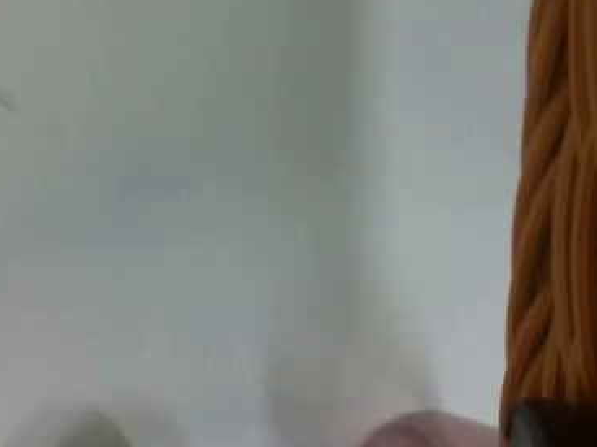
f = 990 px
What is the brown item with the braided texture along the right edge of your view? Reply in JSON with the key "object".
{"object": "woven wicker-like item, possibly the side of a basket"}
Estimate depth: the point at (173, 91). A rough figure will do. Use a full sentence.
Relative to the camera, the point at (173, 91) sits at a depth of 33 cm.
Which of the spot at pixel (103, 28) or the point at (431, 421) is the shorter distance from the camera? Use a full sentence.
Between the spot at pixel (103, 28) and the point at (431, 421), the one more in the foreground is the spot at pixel (103, 28).
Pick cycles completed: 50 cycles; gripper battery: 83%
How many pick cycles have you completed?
50 cycles
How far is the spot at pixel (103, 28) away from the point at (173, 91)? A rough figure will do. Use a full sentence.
The spot at pixel (103, 28) and the point at (173, 91) sit about 3 cm from each other.
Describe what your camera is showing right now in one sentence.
A brown woven, wicker-like item runs down the right side in front of a blurry pale surface, with a pinkish rounded shape and a dark object at the bottom edge.
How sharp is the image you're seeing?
Most of it is blurry, with only the woven item on the right fairly clear.
